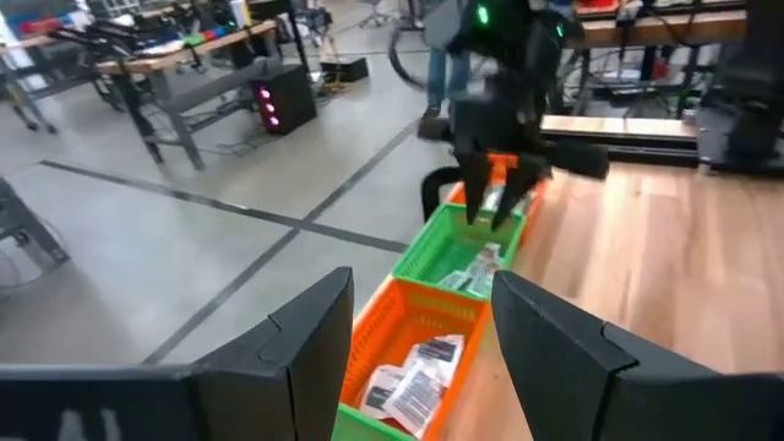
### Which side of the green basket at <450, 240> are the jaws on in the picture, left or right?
Left.

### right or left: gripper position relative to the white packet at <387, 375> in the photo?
Right.

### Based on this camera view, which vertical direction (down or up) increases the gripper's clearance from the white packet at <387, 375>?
Up.

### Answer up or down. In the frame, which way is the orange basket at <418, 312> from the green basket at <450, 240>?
Down.

